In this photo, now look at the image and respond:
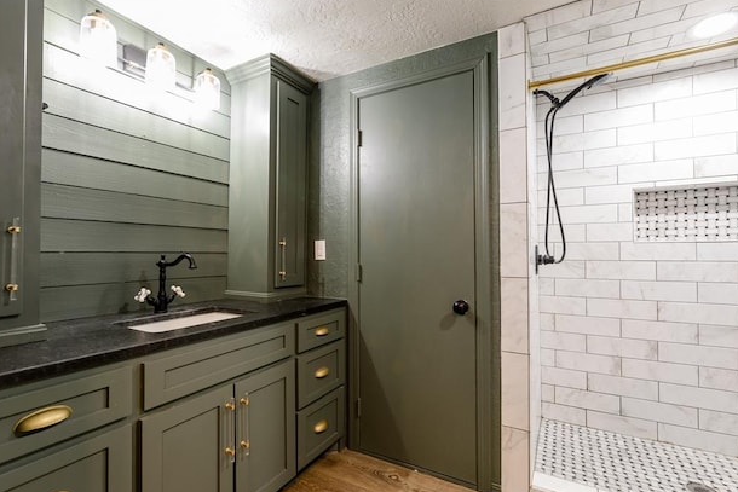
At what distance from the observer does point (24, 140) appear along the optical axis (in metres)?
1.16

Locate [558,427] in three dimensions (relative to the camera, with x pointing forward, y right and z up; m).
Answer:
(2.36, 1.28, -1.23)

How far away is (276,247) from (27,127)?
1185 mm

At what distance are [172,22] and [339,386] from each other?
2.15m

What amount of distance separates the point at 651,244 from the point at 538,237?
2.09ft

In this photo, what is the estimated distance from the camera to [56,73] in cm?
149

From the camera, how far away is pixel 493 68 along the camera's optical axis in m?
1.83

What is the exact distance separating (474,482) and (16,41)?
263cm

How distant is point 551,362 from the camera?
96.5 inches

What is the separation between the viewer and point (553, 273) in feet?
8.09

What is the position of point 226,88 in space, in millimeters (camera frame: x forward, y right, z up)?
(2249, -916, 1011)

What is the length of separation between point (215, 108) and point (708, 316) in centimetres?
314

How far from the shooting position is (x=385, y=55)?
2.05m

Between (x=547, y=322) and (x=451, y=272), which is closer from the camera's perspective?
(x=451, y=272)

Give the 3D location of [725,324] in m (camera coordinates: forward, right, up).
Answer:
(2.03, 2.06, -0.46)

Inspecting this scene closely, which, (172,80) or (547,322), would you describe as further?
(547,322)

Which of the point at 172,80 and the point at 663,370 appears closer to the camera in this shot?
the point at 172,80

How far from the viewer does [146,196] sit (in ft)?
5.91

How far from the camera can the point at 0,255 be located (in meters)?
1.10

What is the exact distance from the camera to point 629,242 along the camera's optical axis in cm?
226

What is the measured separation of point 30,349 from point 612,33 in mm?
2729
